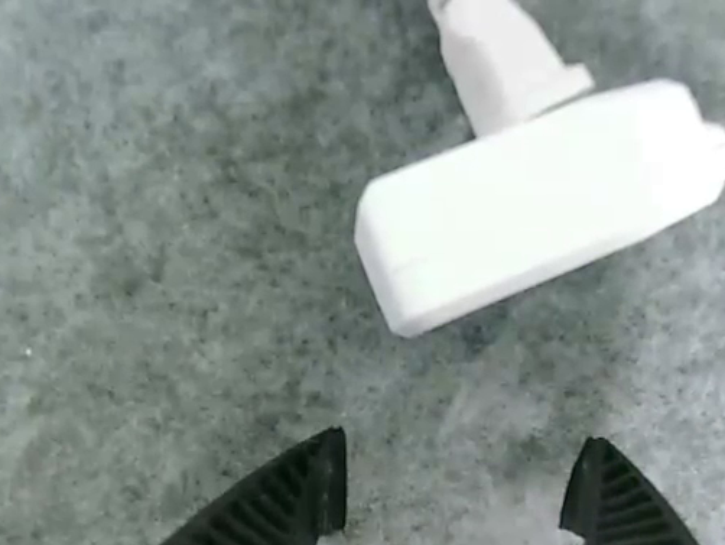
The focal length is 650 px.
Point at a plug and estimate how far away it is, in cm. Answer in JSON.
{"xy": [501, 51], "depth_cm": 9.5}
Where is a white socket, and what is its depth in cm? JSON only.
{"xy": [545, 195], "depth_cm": 8.6}
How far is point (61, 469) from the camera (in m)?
0.129
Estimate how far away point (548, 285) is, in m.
0.123
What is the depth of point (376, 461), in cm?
13.1
